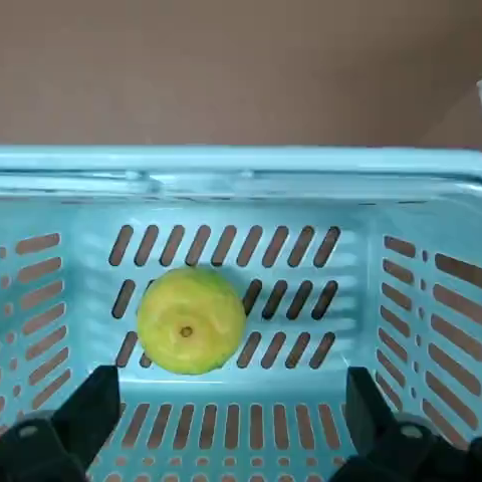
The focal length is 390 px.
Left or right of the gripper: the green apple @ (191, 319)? left
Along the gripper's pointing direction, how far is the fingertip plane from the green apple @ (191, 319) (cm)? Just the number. 11.8
